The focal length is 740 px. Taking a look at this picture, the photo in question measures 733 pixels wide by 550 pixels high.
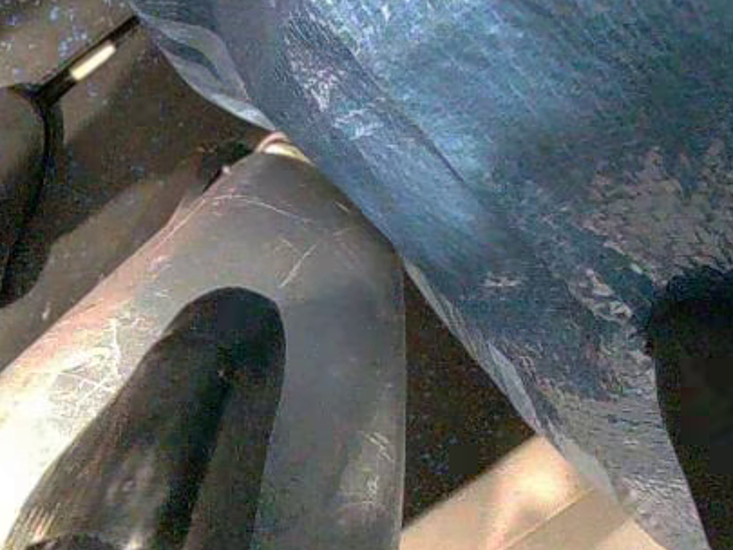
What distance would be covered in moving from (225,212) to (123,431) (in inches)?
4.60

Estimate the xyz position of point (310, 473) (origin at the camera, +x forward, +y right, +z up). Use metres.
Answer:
(0.116, -0.009, -0.031)

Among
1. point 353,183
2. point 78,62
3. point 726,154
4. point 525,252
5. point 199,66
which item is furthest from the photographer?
point 78,62

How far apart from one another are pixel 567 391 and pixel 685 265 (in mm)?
53

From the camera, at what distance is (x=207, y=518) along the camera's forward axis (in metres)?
0.07

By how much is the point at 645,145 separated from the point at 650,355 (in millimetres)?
39

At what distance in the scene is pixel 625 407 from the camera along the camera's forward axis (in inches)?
5.08

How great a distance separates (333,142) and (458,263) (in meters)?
0.03

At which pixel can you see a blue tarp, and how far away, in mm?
[543,46], 77 mm

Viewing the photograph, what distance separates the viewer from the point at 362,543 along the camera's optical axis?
11.7 cm

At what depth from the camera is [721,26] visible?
6.3 centimetres

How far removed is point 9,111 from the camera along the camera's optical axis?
1.846 feet

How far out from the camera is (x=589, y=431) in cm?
14.6

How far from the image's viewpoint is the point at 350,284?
6.76 inches

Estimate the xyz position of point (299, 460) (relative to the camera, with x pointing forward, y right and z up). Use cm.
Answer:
(11.7, -1.0, -2.9)

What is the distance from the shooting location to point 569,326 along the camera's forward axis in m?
0.12

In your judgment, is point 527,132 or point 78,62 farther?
point 78,62

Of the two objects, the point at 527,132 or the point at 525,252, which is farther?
the point at 525,252
